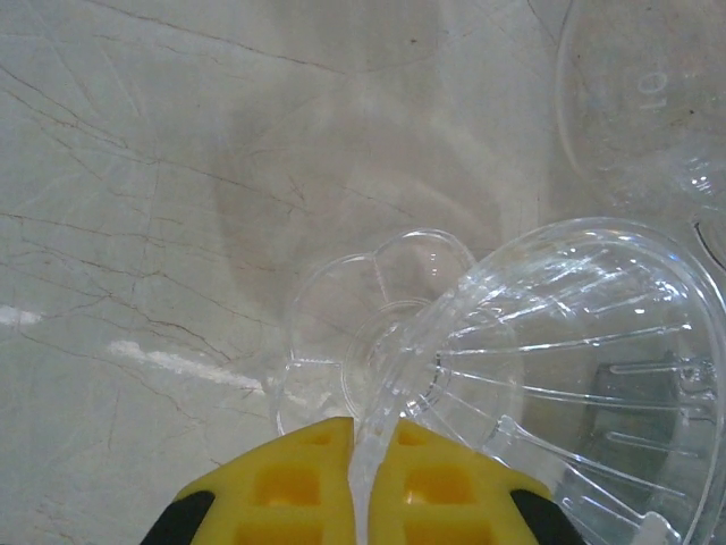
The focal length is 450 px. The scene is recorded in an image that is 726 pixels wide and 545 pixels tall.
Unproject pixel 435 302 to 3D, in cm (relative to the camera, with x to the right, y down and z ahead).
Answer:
(3.0, 1.1, 16.7)

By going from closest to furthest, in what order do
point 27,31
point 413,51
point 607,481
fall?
point 27,31 → point 413,51 → point 607,481

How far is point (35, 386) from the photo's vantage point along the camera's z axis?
0.13 meters

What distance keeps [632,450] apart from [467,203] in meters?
0.15

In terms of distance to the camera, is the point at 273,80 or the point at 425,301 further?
the point at 425,301

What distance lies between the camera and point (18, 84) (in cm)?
11.4

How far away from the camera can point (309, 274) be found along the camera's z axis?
15.0 cm

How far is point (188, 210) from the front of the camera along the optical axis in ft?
0.44

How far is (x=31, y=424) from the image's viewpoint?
133mm

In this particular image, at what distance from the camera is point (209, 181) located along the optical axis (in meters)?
0.13

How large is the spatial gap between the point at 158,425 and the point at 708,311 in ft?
0.77

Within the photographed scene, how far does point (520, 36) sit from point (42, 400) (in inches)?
7.67

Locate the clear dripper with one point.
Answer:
[556,363]

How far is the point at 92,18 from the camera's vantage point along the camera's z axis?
0.12 m

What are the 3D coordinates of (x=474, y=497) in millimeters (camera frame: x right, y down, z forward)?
(17, 31, 62)

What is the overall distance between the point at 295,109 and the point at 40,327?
99mm

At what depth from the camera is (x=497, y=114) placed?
0.519 feet

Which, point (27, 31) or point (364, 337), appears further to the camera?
point (364, 337)
